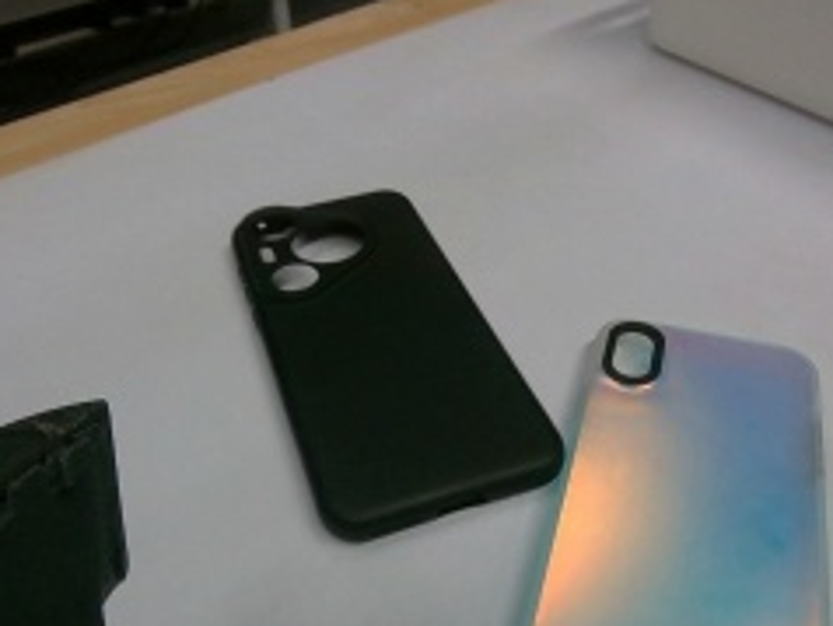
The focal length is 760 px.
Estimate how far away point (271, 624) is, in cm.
20.4
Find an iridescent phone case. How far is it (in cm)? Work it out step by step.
Pixel: (677, 547)
Edge pixels: (553, 511), (828, 580)
Size in pixels = sqrt((828 - 553)^2 + (580 - 511)^2) = 284 px
True size ≈ 7.7 cm
Distance = focal length * true size / size in pixels = 760 * 7.7 / 284 = 20.6 cm
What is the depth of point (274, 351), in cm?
26.2
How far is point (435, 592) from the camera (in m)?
0.210
